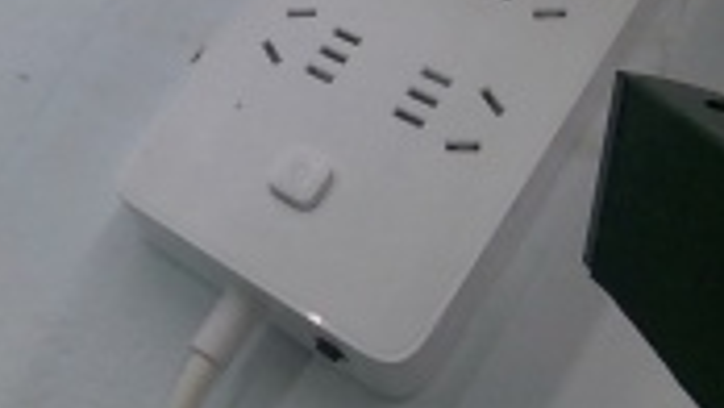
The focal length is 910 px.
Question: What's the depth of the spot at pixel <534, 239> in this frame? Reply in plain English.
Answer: The spot at pixel <534, 239> is at a depth of 9.3 inches.

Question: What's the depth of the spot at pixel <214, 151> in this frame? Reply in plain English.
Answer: The spot at pixel <214, 151> is at a depth of 8.6 inches.

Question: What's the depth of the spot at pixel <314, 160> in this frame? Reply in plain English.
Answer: The spot at pixel <314, 160> is at a depth of 8.4 inches.

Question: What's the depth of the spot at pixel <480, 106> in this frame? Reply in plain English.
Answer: The spot at pixel <480, 106> is at a depth of 8.6 inches.

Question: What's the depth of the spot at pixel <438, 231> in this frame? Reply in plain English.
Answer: The spot at pixel <438, 231> is at a depth of 8.2 inches.

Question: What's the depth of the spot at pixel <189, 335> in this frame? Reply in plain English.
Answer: The spot at pixel <189, 335> is at a depth of 9.1 inches.

